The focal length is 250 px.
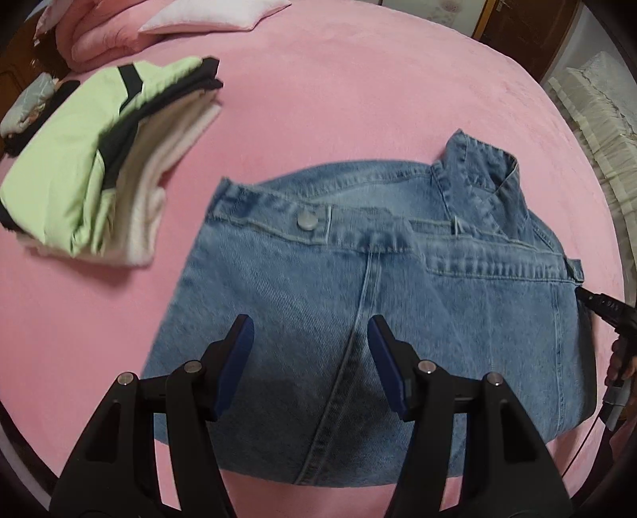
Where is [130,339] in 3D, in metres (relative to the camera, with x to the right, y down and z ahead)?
(-0.188, 0.086, 0.186)

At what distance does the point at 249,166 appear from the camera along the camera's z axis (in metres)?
0.26

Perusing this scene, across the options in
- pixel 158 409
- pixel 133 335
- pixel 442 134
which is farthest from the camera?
pixel 442 134

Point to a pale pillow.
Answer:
(215,14)

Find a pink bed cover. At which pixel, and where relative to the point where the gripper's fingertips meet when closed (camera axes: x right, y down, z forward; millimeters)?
(318, 99), offset (5, -264, 183)

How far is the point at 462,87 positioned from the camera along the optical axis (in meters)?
0.39

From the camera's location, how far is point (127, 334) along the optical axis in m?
0.19

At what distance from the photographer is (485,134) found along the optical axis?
32.4 centimetres

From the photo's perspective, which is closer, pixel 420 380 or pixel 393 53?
pixel 420 380

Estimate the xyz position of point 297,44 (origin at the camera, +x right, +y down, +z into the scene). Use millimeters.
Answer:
(-38, -461, 394)

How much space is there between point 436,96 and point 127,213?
0.51 metres

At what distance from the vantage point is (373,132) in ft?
0.97

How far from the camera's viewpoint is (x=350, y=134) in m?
0.29

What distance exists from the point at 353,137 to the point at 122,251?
29.5cm

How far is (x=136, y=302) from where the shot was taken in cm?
19.9

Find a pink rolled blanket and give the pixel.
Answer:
(95, 40)

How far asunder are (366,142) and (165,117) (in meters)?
0.24

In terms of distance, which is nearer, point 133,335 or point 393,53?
point 133,335

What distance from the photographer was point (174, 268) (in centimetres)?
21.3

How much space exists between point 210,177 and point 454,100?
0.46m
